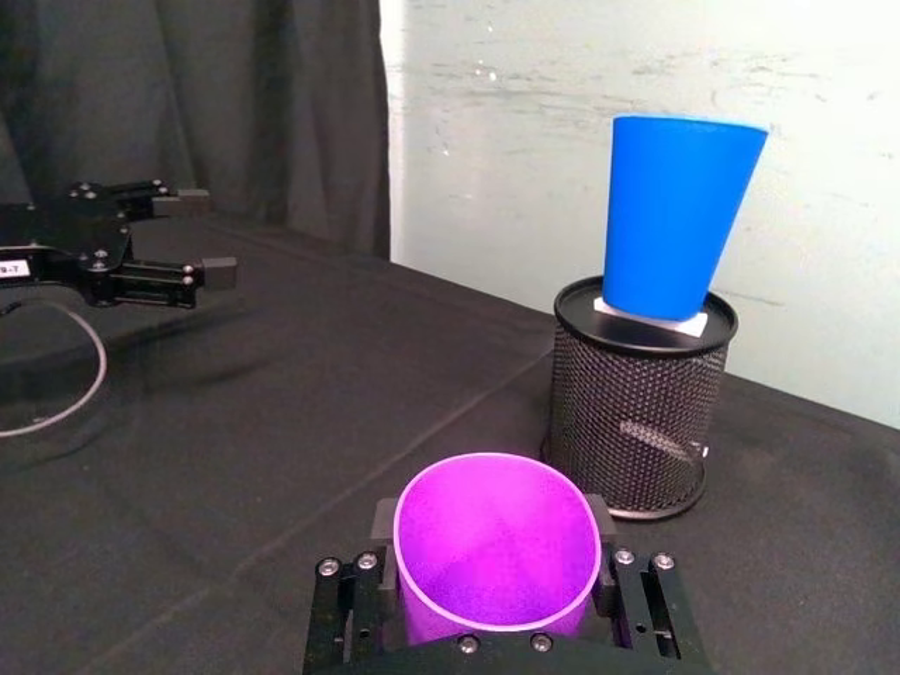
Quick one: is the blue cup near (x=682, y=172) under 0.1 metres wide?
yep

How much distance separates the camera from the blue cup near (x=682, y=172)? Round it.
Somewhere near 0.22 metres.

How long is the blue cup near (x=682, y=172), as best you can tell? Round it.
Approximately 0.08 metres.

